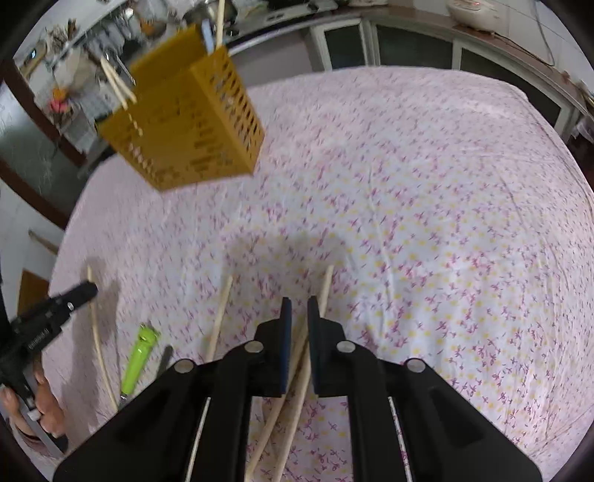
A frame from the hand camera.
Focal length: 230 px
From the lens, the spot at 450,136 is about nineteen centimetres away.
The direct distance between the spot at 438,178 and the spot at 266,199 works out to sixteen centimetres.
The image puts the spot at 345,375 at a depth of seven centimetres.
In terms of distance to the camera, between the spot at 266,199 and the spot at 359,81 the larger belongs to the spot at 359,81.
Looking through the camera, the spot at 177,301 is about eighteen centimetres away.
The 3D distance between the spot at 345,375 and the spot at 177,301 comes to seventeen centimetres.
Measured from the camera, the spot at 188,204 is twenty-four centimetres away.
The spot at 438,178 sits seventeen centimetres from the camera.
